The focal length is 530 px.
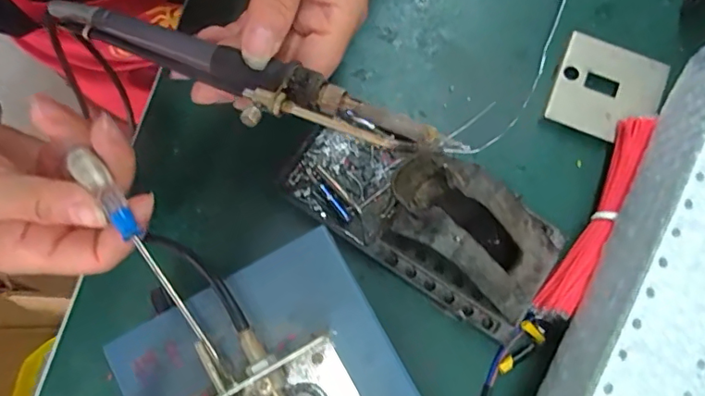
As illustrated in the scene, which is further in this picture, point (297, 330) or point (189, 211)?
point (189, 211)

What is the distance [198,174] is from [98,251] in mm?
88

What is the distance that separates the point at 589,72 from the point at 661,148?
7.4 cm

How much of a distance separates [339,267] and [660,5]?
292 mm

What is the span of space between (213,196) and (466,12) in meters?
0.205

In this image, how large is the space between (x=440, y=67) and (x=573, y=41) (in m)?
0.086

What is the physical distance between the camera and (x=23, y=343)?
2.229 feet

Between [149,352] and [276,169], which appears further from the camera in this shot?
[276,169]

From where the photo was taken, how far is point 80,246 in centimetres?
24.6

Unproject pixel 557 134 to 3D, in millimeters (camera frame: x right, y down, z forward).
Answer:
(128, -40, 331)

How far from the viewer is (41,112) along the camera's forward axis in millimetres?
235

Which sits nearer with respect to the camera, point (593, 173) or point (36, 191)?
point (36, 191)

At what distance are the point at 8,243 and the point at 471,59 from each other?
0.910 feet

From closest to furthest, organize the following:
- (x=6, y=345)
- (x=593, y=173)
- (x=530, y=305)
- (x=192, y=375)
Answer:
(x=192, y=375), (x=530, y=305), (x=593, y=173), (x=6, y=345)

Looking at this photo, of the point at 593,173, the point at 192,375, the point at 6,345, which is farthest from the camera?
the point at 6,345

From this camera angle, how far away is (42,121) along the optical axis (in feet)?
0.775

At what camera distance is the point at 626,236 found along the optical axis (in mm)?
266

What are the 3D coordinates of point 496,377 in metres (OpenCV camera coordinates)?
(0.081, 0.100, 0.296)

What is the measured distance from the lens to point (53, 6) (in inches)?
10.29

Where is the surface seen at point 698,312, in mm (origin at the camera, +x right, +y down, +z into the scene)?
(159, 53, 243)

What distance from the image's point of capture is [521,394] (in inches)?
11.32

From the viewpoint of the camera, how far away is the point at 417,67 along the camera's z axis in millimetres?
341

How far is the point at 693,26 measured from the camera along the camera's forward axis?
351 mm
